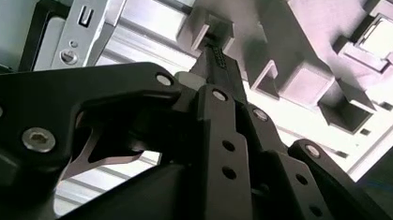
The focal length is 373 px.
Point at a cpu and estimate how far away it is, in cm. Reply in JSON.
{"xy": [383, 37], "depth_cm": 35.1}
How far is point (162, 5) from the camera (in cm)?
36.4
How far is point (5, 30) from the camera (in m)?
0.210
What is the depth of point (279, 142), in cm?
12.2
